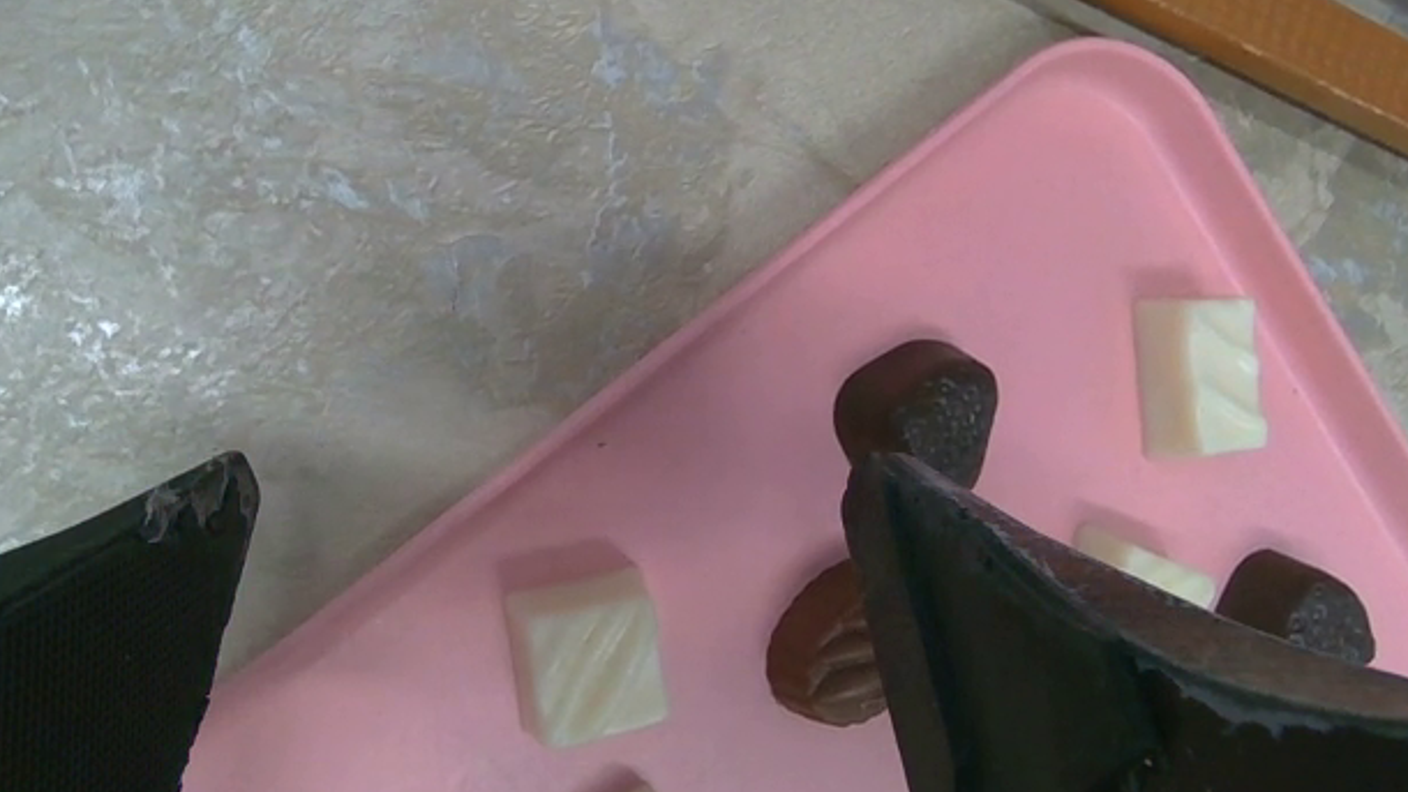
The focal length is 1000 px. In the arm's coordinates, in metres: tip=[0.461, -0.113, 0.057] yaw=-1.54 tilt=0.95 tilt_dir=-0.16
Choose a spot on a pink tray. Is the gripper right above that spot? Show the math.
Pink tray: pixel (1072, 206)
Where the gripper would land: (538, 466)
Error right in the image ≈ 0.119 m
Error up in the image ≈ 0.053 m
Image right, in the arm's axes = (cos(yaw), sin(yaw)) = (cos(-1.54), sin(-1.54)) = (0.031, -1.000)
Image up, in the arm's axes = (-sin(yaw), cos(yaw)) = (1.000, 0.031)
Move = error right · image right + error up · image up = 0.119 · (0.031, -1.000) + 0.053 · (1.000, 0.031) = (0.057, -0.117) m
New position = tip + move = (0.461, -0.113) + (0.057, -0.117) = (0.518, -0.230) m
Length of the move = √(0.057² + (-0.117)²) = 0.130 m
Lined up (within 0.02 m)? 0.130 ≥ 0.02, so no
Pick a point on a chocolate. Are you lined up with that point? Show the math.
Chocolate: pixel (820, 663)
Where the gripper would land: (538, 466)
Error right in the image ≈ 0.055 m
Error up in the image ≈ -0.038 m
Image right, in the arm's axes = (cos(yaw), sin(yaw)) = (cos(-1.54), sin(-1.54)) = (0.031, -1.000)
Image up, in the arm's axes = (-sin(yaw), cos(yaw)) = (1.000, 0.031)
Move = error right · image right + error up · image up = 0.055 · (0.031, -1.000) + (-0.038) · (1.000, 0.031) = (-0.036, -0.056) m
New position = tip + move = (0.461, -0.113) + (-0.036, -0.056) = (0.425, -0.169) m
Length of the move = √((-0.036)² + (-0.056)²) = 0.067 m
Lined up (within 0.02 m)? 0.067 ≥ 0.02, so no
